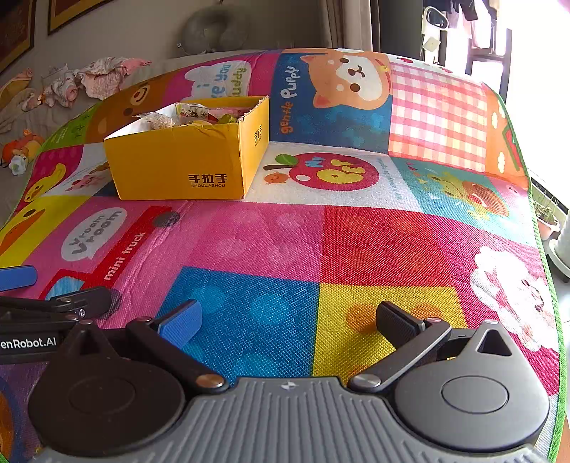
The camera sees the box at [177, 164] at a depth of 9 inches.
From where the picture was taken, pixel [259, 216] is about 10 inches away.
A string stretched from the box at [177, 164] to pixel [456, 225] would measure 11 inches.
